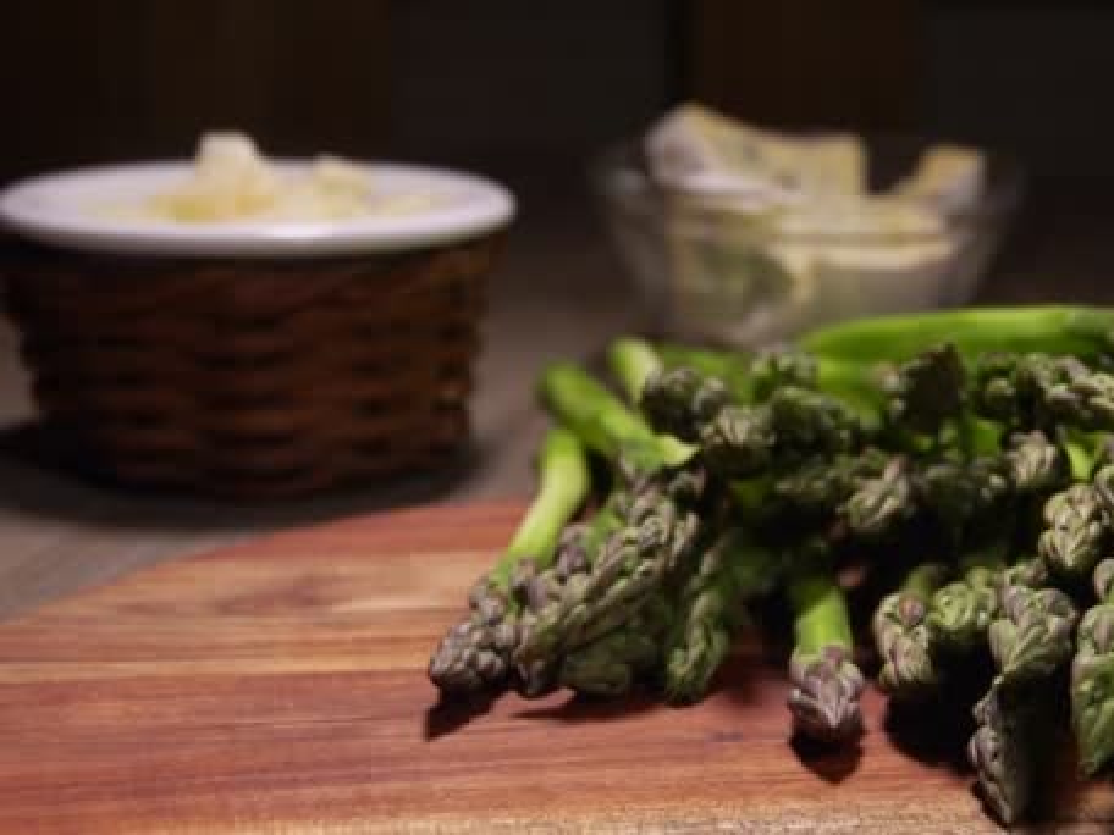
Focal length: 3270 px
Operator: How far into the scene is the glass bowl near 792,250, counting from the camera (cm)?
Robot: It's 94.6 centimetres away.
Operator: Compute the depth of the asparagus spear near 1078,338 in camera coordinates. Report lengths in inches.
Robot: The camera is 30.8 inches from the asparagus spear near 1078,338.
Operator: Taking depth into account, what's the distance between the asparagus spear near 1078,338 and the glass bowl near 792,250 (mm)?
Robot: approx 179 millimetres
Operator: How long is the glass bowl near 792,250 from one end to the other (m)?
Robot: close to 0.113 metres
